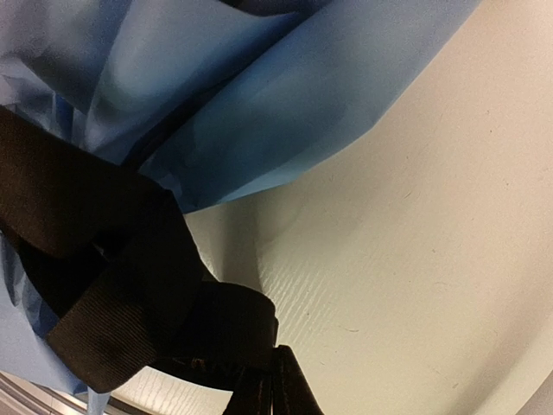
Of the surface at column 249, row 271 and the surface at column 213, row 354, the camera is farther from the surface at column 249, row 271.
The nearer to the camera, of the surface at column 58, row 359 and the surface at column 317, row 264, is the surface at column 58, row 359.
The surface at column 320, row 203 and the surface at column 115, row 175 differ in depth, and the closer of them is the surface at column 115, row 175.
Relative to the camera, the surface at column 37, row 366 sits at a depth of 10.3 cm.
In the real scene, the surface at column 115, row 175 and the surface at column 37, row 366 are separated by 12.4 cm, point to point.
